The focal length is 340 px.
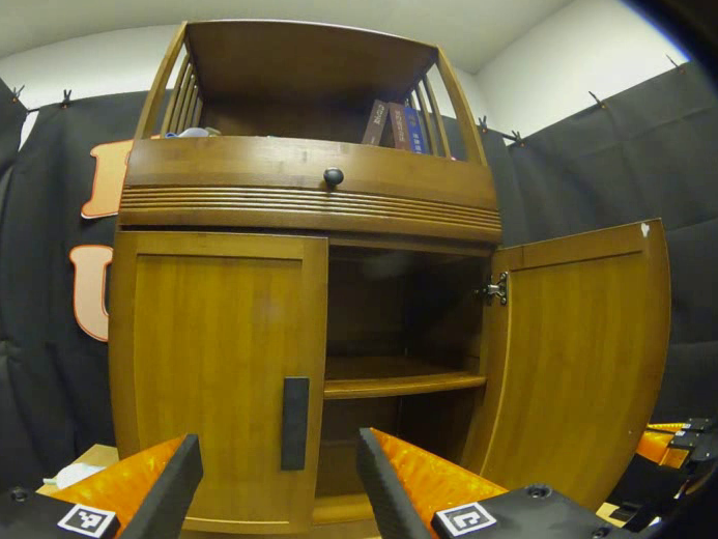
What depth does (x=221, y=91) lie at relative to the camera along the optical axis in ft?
2.53

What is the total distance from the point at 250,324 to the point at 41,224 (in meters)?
0.97

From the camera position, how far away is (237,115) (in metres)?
0.83

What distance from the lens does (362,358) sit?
73.7cm

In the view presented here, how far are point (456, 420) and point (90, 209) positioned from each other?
116.8cm

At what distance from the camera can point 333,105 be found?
0.90m

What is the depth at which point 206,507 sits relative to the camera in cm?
32.8

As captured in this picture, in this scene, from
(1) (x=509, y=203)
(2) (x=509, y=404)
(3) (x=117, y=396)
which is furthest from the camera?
(1) (x=509, y=203)

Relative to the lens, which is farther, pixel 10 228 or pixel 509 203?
pixel 509 203

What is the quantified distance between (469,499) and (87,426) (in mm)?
1230

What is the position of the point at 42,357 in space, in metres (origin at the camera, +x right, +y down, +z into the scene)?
(-0.976, 0.313, 0.652)

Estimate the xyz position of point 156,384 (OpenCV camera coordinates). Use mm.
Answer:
(-245, 164, 332)

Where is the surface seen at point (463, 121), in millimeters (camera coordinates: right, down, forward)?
(221, -322, 571)

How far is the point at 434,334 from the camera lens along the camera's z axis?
2.236ft

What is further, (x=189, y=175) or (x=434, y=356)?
(x=434, y=356)

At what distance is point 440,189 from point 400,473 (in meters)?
0.46

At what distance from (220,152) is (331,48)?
511mm

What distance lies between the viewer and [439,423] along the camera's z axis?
1.978 ft

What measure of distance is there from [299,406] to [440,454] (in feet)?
1.33

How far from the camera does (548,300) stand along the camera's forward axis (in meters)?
0.39

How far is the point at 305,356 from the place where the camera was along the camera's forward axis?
0.40 metres

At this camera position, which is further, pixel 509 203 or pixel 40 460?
pixel 509 203

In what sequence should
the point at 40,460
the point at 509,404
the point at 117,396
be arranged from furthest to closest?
the point at 40,460 > the point at 509,404 > the point at 117,396
